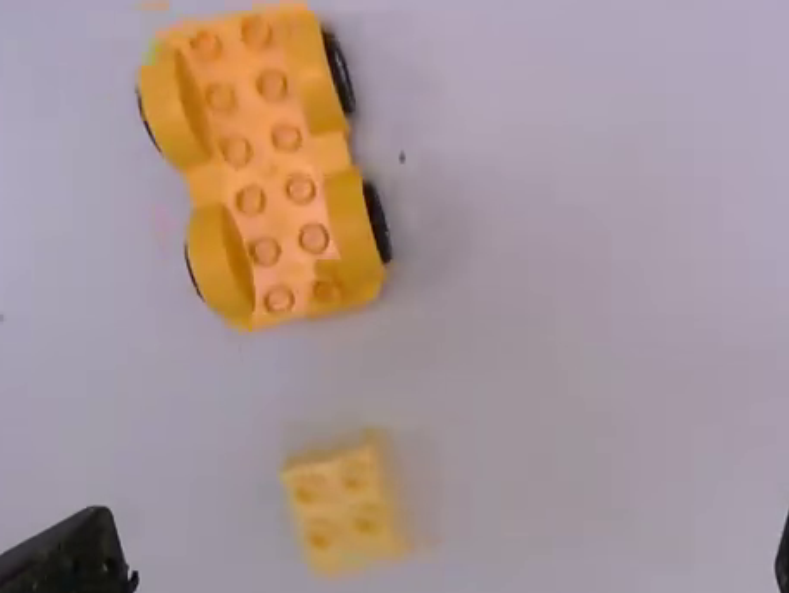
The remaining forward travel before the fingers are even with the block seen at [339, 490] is 0.102 meters.
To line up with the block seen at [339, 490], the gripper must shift left.
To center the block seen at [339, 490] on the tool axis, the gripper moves 0.037 meters left and 0.082 meters down.
